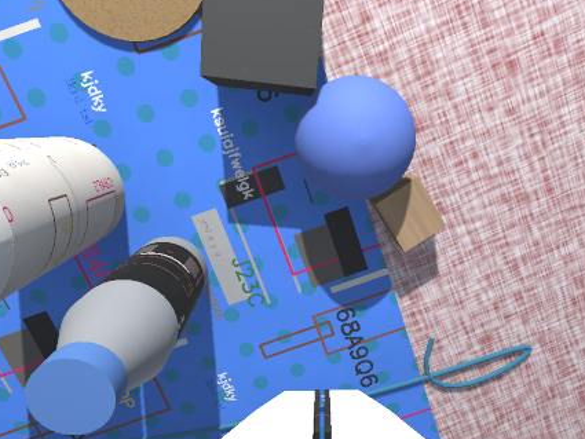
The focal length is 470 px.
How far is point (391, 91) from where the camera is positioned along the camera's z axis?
9.48 inches

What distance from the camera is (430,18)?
0.281 metres

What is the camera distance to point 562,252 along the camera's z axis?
0.309 meters

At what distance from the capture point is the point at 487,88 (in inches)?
11.37

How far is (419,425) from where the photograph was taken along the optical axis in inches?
13.11

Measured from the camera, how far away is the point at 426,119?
292mm

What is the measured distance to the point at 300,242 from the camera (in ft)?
1.002

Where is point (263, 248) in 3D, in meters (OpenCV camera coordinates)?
(-0.018, 0.019, 0.306)

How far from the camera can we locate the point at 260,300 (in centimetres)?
31.3

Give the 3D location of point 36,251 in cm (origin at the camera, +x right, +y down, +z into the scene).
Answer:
(-10.2, 1.3, 19.6)
